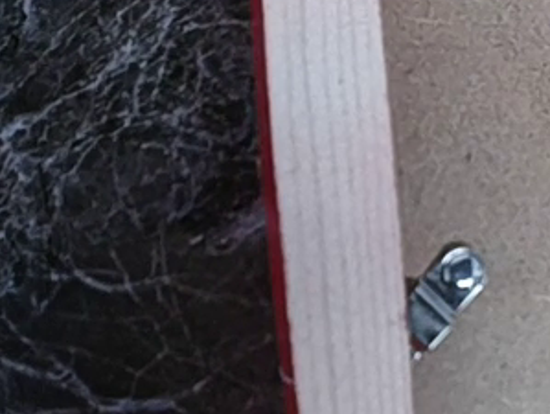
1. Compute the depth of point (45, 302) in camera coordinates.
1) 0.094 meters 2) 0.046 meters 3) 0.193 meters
1
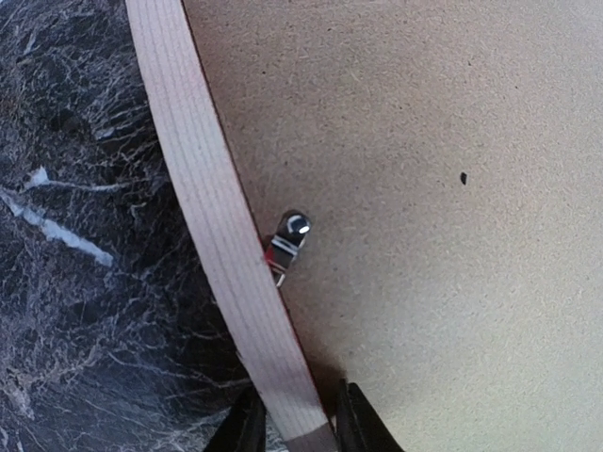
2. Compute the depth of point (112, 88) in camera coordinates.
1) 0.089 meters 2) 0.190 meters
1
